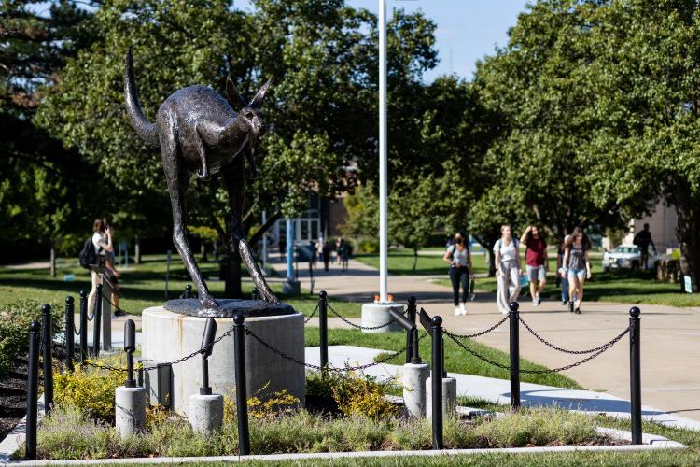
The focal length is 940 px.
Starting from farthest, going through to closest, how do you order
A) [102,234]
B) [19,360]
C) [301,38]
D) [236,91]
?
[301,38] > [102,234] > [19,360] > [236,91]

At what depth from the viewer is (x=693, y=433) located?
8258 mm

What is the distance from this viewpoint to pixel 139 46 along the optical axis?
24.9m

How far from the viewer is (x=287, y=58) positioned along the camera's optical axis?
24.0 metres

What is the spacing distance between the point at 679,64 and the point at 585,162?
4500mm

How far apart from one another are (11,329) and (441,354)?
22.7ft

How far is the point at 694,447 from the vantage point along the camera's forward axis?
25.3 feet

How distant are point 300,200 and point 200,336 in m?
14.9

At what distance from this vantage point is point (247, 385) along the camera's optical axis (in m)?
8.70

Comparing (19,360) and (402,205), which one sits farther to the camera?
(402,205)

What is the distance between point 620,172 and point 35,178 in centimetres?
2520

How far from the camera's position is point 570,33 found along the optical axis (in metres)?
30.2

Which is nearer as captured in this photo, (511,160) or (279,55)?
(279,55)

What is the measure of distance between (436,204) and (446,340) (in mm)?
27268

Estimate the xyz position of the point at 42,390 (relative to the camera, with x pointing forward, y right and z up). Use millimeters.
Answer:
(10484, -3434, -1756)

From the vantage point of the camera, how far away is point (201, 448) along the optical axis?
756 centimetres

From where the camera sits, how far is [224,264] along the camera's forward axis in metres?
34.1

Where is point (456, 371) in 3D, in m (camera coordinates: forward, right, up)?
(12.45, 1.42, -1.82)

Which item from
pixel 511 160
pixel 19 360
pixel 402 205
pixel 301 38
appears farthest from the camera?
pixel 402 205

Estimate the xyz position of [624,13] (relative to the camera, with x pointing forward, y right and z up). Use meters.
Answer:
(25.58, 7.49, 5.99)

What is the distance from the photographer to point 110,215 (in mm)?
37031

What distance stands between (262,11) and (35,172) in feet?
59.2

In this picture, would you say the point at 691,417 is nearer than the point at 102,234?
Yes
